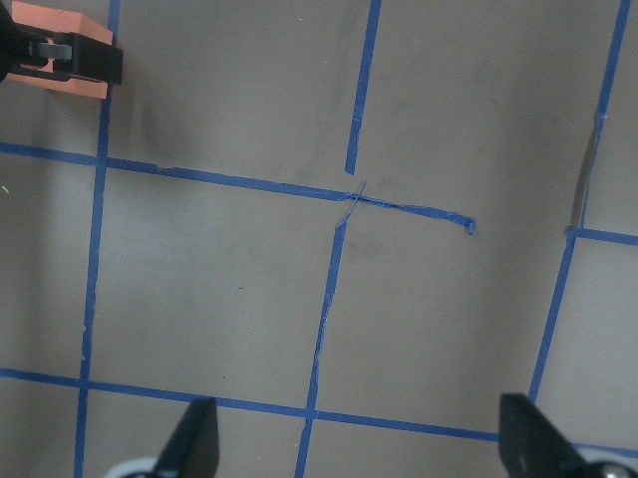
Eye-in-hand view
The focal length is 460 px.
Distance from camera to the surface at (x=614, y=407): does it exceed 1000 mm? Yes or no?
No

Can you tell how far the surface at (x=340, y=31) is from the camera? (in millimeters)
Close to 437 mm.

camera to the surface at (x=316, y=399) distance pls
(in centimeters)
Somewhere near 50.0 cm.

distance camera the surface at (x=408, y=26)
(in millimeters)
Roughly 437 mm from the viewpoint.

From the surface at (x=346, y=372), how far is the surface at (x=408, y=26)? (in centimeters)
About 35.4 cm apart.

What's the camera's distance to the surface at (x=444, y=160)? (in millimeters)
Somewhere near 459 mm.

